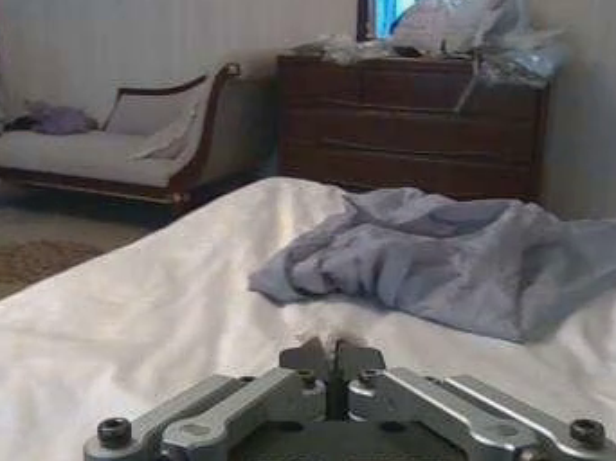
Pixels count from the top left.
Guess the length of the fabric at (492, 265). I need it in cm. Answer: about 47.1 centimetres
